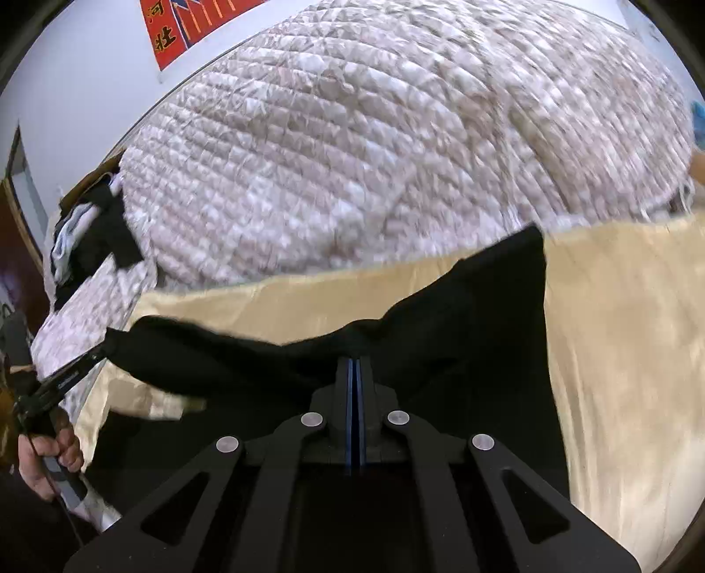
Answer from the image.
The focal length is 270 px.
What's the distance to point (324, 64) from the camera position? 28.2 cm.
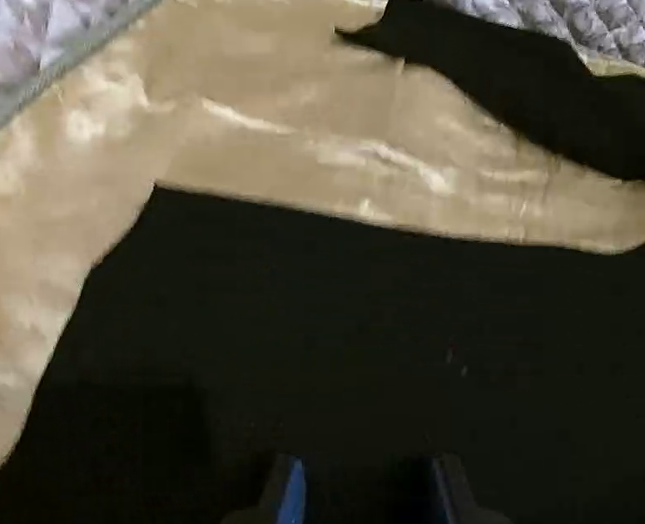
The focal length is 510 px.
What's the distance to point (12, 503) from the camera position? 10.6 cm.
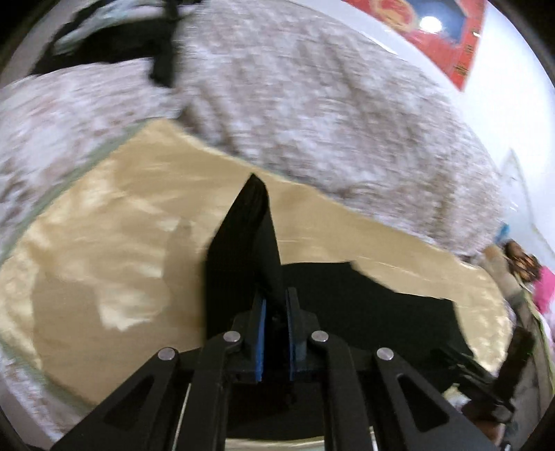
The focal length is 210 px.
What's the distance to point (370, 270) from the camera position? 34.5 cm.
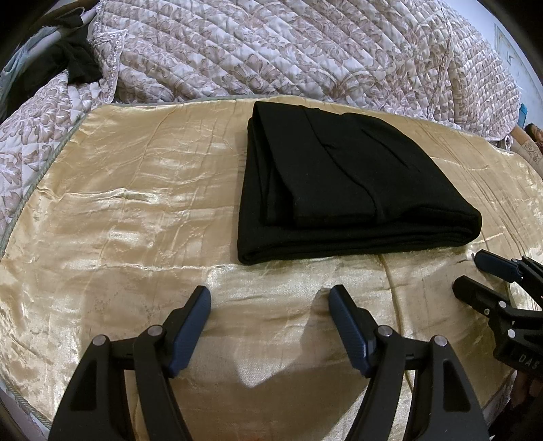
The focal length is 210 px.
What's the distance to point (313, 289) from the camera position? 11.8 cm.
